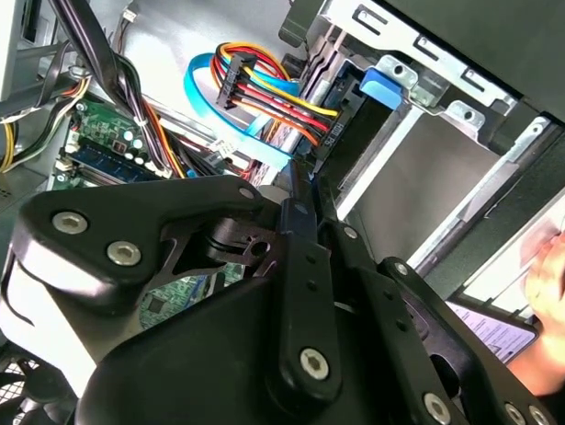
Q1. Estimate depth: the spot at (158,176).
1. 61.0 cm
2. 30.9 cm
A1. 2.

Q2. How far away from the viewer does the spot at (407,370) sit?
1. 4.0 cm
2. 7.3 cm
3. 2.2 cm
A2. 2.

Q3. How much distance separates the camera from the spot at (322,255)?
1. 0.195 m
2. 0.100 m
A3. 2.

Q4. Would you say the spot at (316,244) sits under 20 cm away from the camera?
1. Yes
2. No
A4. 1.

